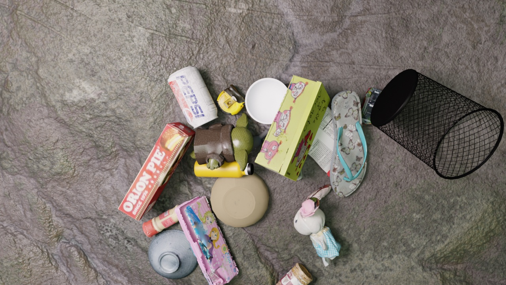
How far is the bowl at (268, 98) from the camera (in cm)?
89.1
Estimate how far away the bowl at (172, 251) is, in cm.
93.1
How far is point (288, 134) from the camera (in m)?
0.80
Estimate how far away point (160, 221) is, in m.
0.91
